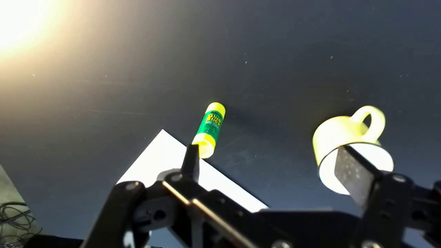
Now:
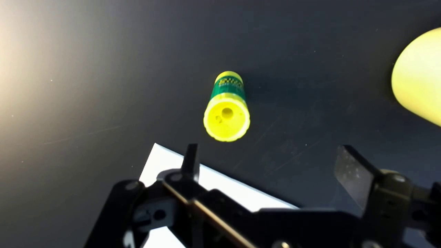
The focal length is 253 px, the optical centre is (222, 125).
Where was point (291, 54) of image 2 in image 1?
[258, 103]
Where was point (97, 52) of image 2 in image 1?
[138, 69]
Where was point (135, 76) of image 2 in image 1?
[158, 89]
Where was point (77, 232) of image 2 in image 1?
[98, 167]
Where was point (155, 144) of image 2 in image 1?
[162, 130]
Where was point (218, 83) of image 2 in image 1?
[206, 118]
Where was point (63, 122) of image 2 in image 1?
[106, 102]
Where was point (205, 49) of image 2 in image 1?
[206, 85]
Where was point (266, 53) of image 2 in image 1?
[243, 98]
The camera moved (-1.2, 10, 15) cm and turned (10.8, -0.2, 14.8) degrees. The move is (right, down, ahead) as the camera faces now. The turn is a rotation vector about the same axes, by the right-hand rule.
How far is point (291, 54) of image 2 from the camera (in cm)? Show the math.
In image 1: (258, 103)
Lens distortion: small
Without the rotation = (258, 103) rotated by (-10.8, 0.2, -14.8) degrees = (258, 142)
Parallax in y = 142 - 54 = 88 px
Pixels from centre = 142 - 125 = 17 px
Depth = (focal length * move down - pixels from centre * move ahead) / parallax = (253 * 10 - 17 * 15) / 88 = (2530 - 255) / 88 = 2275 / 88 = 25.9 cm
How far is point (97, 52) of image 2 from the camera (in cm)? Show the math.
In image 1: (138, 69)
Lens distortion: small
Without the rotation = (138, 69) rotated by (-10.8, 0.2, -14.8) degrees = (135, 140)
Parallax in y = 140 - 52 = 88 px
Pixels from centre = 140 - 125 = 15 px
Depth = (focal length * move down - pixels from centre * move ahead) / parallax = (253 * 10 - 15 * 15) / 88 = (2530 - 225) / 88 = 2305 / 88 = 26.2 cm
